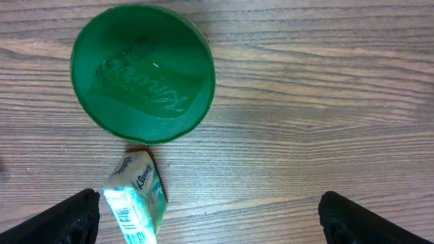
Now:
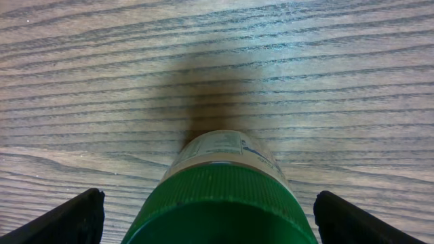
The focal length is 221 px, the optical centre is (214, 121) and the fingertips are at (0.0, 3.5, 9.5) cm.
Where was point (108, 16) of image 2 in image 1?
out of view
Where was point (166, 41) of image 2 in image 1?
out of view
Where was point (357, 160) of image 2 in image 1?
[269, 39]
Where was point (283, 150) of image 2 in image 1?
[213, 31]
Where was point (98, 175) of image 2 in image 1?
[55, 61]
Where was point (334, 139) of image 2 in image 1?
[252, 21]
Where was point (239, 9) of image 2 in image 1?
out of view
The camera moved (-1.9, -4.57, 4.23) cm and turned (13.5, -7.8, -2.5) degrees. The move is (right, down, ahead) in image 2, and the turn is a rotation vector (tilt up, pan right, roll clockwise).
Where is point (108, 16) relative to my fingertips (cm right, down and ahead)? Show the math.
Same point in image 1: out of view, so can't triangulate
Estimated depth ≈ 13.3 cm
Right of the camera = (x − centre x) × depth ÷ focal length = (108 − 214) × 13.3 ÷ 221 = -6.4 cm
Down from the camera = (y − centre y) × depth ÷ focal length = (16 − 121) × 13.3 ÷ 221 = -6.3 cm
From the fingertips = (right, down, depth) − fingertips = (-6.4, -6.3, 13.3) − (0.0, 3.5, 9.5) = (-6.4, -9.8, 3.8) cm
Would closing now pinch that exact spot? no
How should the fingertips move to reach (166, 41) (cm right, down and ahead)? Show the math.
Same point in image 1: out of view, so can't triangulate
Estimated depth ≈ 13.3 cm
Right of the camera = (x − centre x) × depth ÷ focal length = (166 − 214) × 13.3 ÷ 221 = -2.9 cm
Down from the camera = (y − centre y) × depth ÷ focal length = (41 − 121) × 13.3 ÷ 221 = -4.8 cm
From the fingertips = (right, down, depth) − fingertips = (-2.9, -4.8, 13.3) − (0.0, 3.5, 9.5) = (-2.9, -8.3, 3.8) cm
Would closing now pinch that exact spot? no
